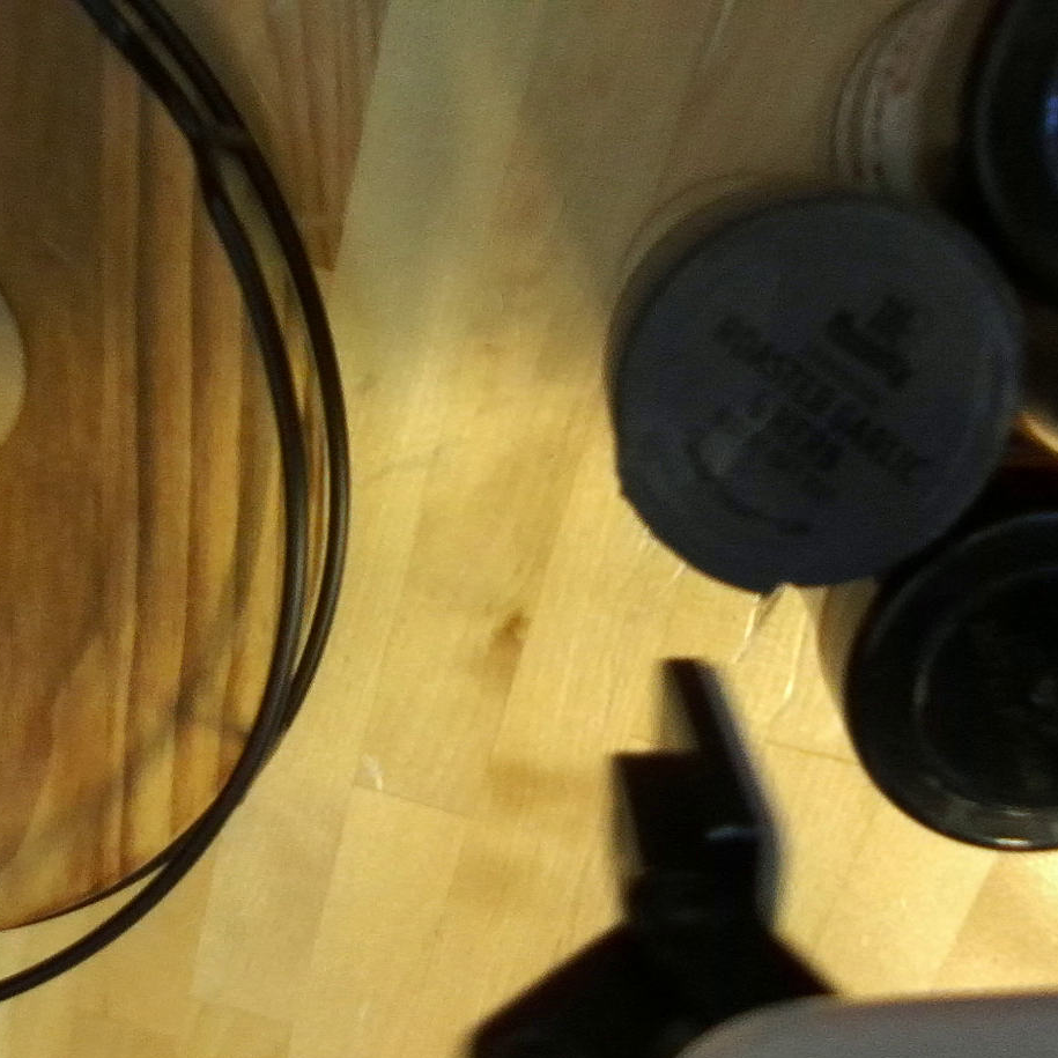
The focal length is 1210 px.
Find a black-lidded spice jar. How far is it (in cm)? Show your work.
Position in the image: (816, 357)
Edges: (614, 413), (1018, 367)
Span in the image = sqrt((1018 - 614)^2 + (413 - 367)^2) = 407 px
Actual span: about 4.1 cm
Depth = focal length * actual span / span in the image = 1210 * 4.1 / 407 = 12.2 cm
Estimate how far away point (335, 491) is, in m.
0.236
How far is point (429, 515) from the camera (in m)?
0.252
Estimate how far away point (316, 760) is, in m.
0.277
